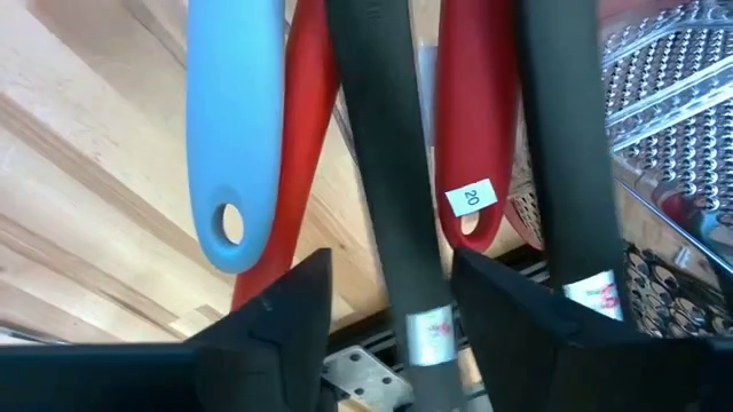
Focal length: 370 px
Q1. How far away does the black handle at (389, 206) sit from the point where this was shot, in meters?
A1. 0.092 meters

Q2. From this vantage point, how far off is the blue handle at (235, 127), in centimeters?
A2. 8.6 centimeters

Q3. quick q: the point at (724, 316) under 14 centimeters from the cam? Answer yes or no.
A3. yes

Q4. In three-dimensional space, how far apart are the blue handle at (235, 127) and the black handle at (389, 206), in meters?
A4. 0.041 meters

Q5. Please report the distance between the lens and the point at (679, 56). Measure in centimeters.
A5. 12.3 centimeters

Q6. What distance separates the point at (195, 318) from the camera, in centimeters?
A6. 30.2 centimeters

